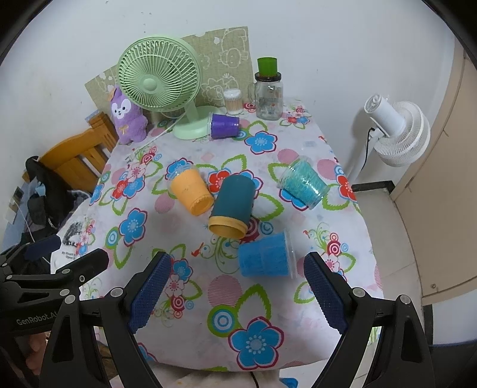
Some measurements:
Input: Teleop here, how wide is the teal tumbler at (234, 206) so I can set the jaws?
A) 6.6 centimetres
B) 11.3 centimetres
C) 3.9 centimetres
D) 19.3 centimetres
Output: A
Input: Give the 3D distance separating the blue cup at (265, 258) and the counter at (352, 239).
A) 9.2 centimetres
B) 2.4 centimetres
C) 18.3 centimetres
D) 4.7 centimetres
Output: C
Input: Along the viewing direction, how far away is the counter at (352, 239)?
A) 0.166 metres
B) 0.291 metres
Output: B
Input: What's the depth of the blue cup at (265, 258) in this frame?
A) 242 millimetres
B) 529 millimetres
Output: A
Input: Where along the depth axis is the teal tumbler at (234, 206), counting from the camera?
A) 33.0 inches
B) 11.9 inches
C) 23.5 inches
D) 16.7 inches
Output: B
